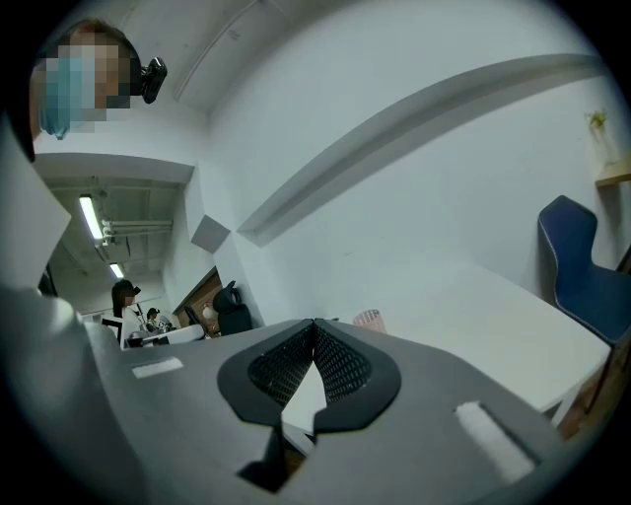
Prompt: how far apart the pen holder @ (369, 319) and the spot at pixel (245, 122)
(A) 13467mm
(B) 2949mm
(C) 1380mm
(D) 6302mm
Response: (C)

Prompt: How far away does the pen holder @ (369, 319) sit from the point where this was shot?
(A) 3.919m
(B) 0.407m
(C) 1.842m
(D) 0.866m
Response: (B)

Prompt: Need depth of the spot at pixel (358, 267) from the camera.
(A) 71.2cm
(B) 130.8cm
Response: (A)

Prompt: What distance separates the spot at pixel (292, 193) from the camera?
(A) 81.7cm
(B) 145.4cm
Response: (A)

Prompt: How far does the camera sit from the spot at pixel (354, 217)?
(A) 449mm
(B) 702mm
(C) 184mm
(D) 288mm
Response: (B)

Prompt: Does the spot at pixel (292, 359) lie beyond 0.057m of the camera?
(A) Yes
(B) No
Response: (A)

